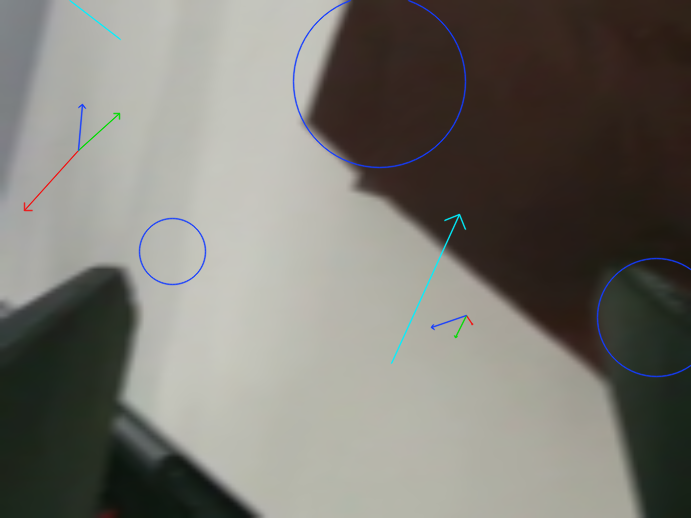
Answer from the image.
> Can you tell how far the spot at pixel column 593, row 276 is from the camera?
about 30.0 cm
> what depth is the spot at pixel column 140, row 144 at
about 61.9 cm
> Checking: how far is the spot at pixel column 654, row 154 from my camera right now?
about 29.4 cm
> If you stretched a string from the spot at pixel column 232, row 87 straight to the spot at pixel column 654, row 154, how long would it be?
about 30.9 cm
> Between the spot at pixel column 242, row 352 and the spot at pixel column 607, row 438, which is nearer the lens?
the spot at pixel column 607, row 438
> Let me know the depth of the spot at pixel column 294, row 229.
about 48.9 cm
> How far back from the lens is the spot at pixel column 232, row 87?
about 54.5 cm
